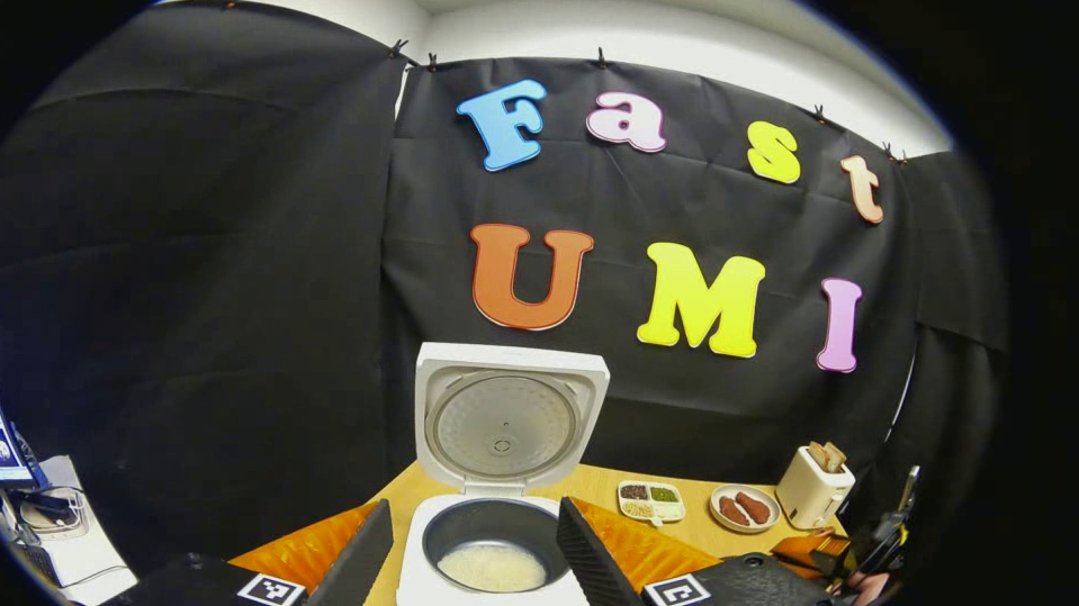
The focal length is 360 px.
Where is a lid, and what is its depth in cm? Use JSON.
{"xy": [507, 399], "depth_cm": 41.3}
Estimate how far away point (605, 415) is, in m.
0.873
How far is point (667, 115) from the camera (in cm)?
70.2
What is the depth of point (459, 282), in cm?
93.5
